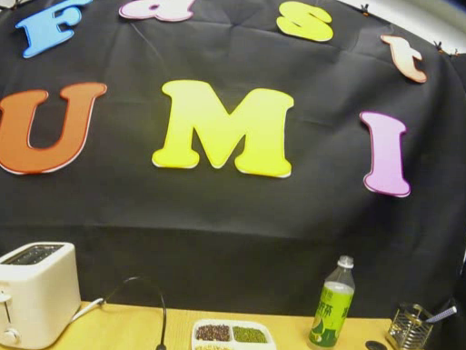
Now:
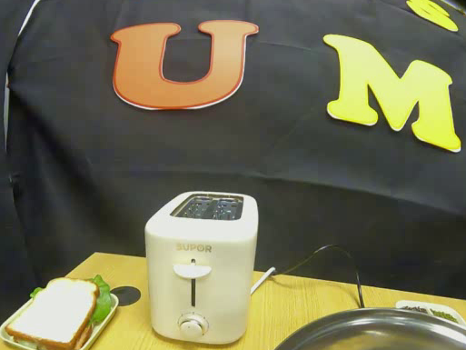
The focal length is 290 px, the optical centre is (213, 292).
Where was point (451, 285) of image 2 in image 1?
[293, 300]
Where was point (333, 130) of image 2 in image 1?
[159, 176]
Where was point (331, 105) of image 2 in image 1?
[155, 155]
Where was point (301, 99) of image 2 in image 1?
[133, 151]
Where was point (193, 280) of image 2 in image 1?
[4, 305]
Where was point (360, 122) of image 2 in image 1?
[181, 166]
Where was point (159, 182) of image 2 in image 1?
[23, 233]
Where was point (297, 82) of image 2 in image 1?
[132, 135]
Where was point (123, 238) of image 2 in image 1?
hidden
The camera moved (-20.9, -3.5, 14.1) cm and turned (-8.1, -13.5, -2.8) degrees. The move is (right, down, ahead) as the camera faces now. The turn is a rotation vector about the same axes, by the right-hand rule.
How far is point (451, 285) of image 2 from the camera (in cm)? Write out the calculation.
Same point in image 1: (293, 300)
Lens distortion: too large to triangulate
Depth by eye ~ 55.7 cm
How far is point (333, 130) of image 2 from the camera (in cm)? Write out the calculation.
Same point in image 1: (159, 176)
Lens distortion: too large to triangulate
Depth by eye ~ 46.5 cm
